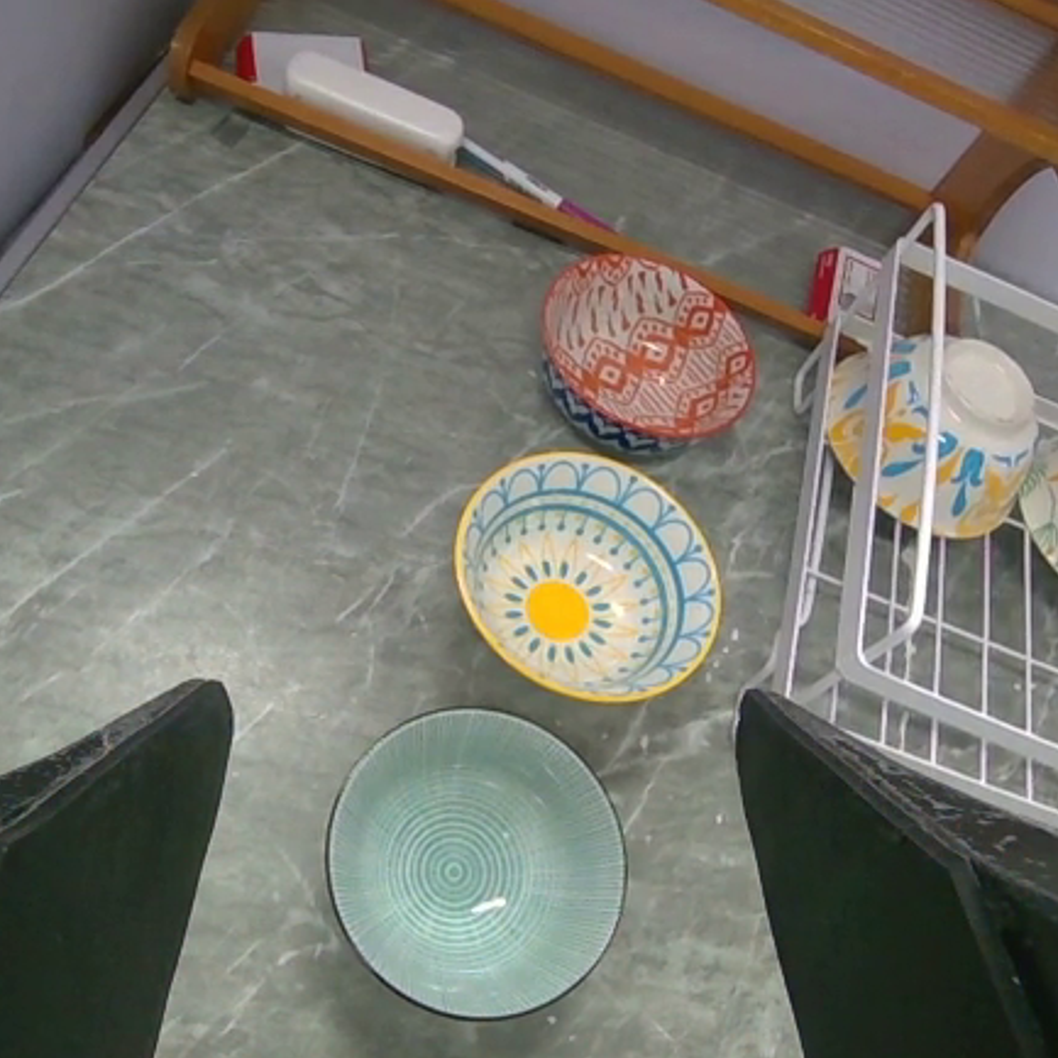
**Question:** Compared to the plain teal bowl seen at column 477, row 858, is the reddish patterned bowl seen at column 651, row 370 more to the left or to the right in this photo?
[A] right
[B] left
**Answer:** A

**Question:** To reach the plain teal bowl seen at column 477, row 858 in this image, which way should the reddish patterned bowl seen at column 651, row 370 go vertically?
[A] up
[B] down
**Answer:** B

**Question:** is the plain teal bowl seen at column 477, row 858 narrow enough for a gripper opening of 2 inches?
[A] Yes
[B] No
**Answer:** B

